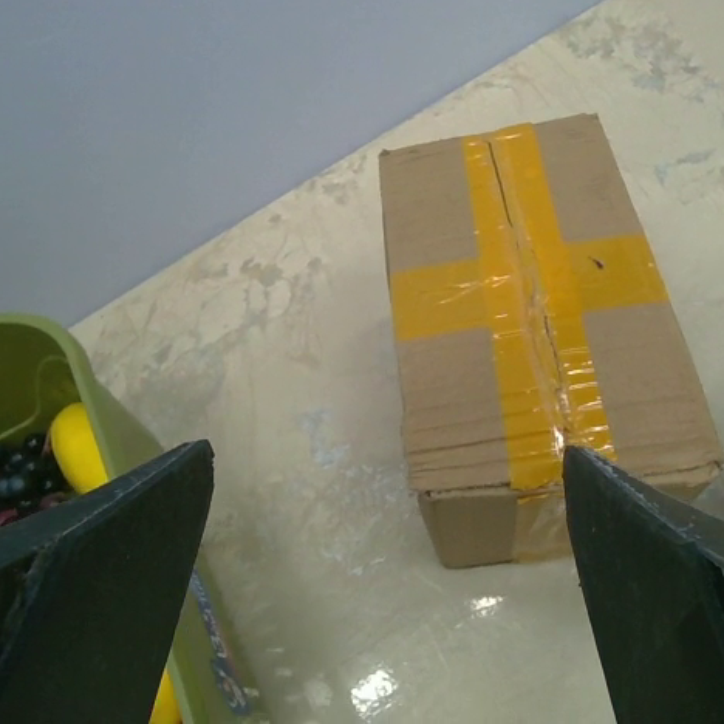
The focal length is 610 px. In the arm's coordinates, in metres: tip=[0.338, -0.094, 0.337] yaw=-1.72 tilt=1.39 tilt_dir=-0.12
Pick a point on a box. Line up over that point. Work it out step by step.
Box: pixel (540, 344)
Where the gripper would land: (469, 627)
Error right in the image ≈ 0.054 m
Error up in the image ≈ 0.116 m
Image right, in the arm's axes = (cos(yaw), sin(yaw)) = (cos(-1.72), sin(-1.72)) = (-0.149, -0.989)
Image up, in the arm's axes = (-sin(yaw), cos(yaw)) = (0.989, -0.149)
Move = error right · image right + error up · image up = 0.054 · (-0.149, -0.989) + 0.116 · (0.989, -0.149) = (0.107, -0.071) m
New position = tip + move = (0.338, -0.094) + (0.107, -0.071) = (0.445, -0.165) m
Distance to move = √(0.107² + (-0.071)²) = 0.128 m
Already lined up (within 0.02 m)? 0.128 ≥ 0.02, so no
